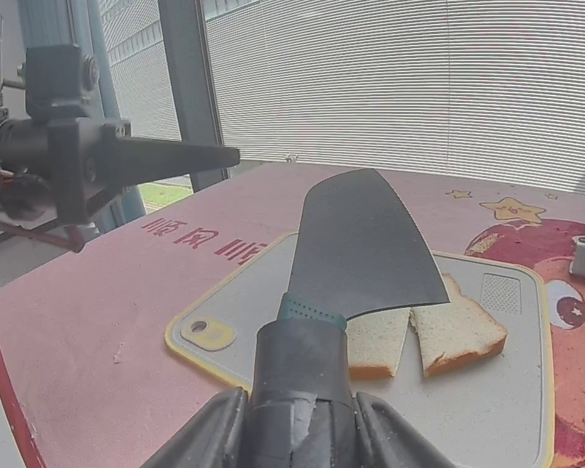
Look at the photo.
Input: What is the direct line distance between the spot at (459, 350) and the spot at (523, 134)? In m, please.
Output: roughly 0.792 meters
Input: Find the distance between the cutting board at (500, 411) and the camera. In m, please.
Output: roughly 0.135 meters
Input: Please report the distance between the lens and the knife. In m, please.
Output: roughly 0.143 meters
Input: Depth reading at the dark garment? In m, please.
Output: I can't answer that: there isn't a dark garment in the photo.
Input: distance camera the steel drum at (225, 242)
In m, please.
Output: I can't spot any steel drum.
